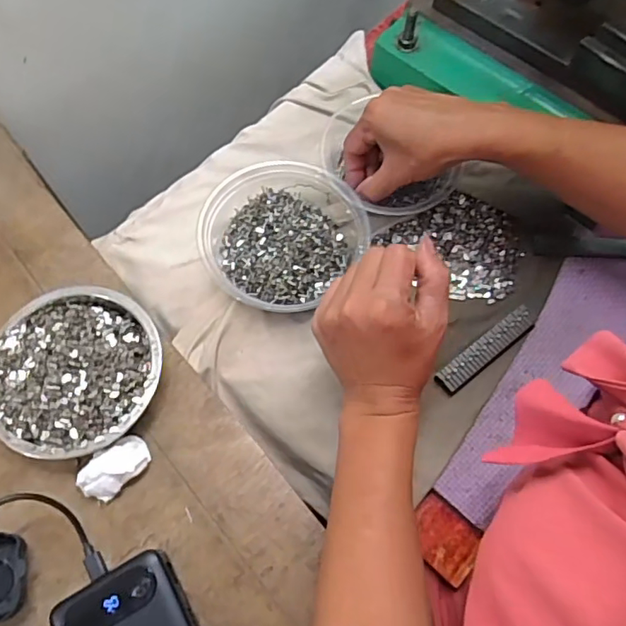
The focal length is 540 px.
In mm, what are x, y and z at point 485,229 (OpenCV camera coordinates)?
(150, -73, 471)

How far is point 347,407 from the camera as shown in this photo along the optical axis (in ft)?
1.156

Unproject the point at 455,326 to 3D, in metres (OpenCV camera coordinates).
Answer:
(0.117, 0.011, 0.445)

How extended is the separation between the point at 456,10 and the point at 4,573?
1.862ft

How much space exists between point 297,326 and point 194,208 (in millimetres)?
155

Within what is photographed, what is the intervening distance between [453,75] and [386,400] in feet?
1.072

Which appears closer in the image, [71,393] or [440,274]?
[440,274]

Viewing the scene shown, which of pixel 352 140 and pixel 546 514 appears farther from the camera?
pixel 352 140

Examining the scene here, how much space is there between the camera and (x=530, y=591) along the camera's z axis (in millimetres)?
227

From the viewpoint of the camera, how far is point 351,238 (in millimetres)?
466

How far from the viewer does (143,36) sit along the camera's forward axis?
610 millimetres

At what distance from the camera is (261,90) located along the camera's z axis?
0.776 meters

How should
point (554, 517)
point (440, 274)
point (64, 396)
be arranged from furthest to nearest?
point (64, 396) → point (440, 274) → point (554, 517)

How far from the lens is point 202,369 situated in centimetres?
42.9

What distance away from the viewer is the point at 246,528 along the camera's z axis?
36.3 centimetres

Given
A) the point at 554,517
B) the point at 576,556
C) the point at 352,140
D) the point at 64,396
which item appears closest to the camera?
the point at 576,556

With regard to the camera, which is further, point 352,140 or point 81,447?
point 352,140

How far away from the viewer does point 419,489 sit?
405mm

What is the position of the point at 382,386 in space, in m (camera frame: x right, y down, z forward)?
(0.043, 0.045, 0.333)

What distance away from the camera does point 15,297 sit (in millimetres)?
429

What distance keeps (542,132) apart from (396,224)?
0.142 metres

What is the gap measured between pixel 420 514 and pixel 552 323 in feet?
0.630

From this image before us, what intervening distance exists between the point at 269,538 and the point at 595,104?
0.432 metres
